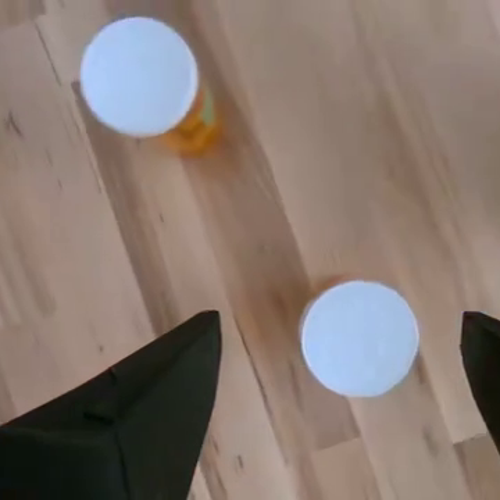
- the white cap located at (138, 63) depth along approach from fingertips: 9.2 centimetres.
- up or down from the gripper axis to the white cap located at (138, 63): Up.
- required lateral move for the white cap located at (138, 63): Left.
